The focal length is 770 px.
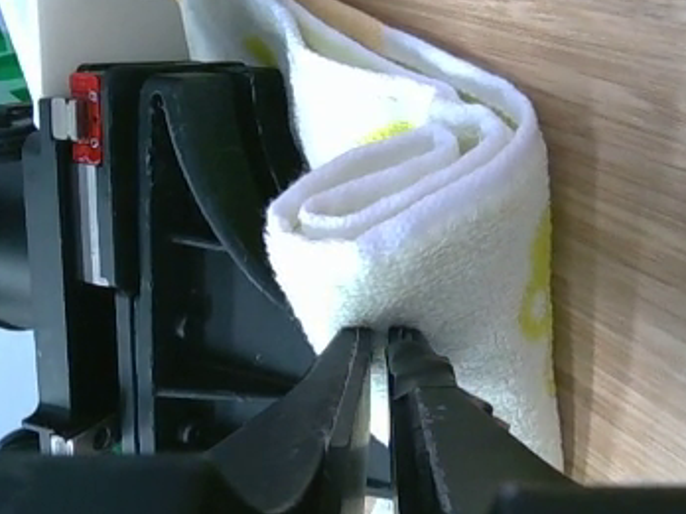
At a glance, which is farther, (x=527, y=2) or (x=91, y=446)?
(x=91, y=446)

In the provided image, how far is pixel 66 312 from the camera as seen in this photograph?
0.186 metres

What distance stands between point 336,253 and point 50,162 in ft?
0.262

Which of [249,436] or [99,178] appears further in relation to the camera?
[99,178]

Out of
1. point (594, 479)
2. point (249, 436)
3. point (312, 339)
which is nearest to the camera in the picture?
point (249, 436)

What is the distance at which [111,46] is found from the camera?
190mm

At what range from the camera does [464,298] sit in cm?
14.2

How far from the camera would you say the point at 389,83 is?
16.3 cm

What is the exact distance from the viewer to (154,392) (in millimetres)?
193

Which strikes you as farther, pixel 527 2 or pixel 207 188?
pixel 207 188

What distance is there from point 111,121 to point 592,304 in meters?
0.109

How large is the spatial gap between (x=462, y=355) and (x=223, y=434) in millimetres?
83

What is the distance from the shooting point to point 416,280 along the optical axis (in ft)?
0.443

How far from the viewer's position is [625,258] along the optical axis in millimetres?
138

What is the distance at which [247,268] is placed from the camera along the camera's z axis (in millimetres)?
180

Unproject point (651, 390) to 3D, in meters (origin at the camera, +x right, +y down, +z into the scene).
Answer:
(0.059, 0.026, 0.144)

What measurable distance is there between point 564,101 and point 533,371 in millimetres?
56

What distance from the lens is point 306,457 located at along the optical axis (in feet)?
0.274

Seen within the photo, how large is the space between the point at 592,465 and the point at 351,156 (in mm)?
88

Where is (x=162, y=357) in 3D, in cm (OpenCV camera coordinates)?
(-4.4, 2.5, 19.3)

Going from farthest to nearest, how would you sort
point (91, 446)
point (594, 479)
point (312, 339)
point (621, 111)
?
point (91, 446)
point (594, 479)
point (312, 339)
point (621, 111)

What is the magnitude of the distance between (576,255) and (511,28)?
0.149 feet

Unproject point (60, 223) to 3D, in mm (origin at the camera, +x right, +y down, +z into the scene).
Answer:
(-64, -8, 179)
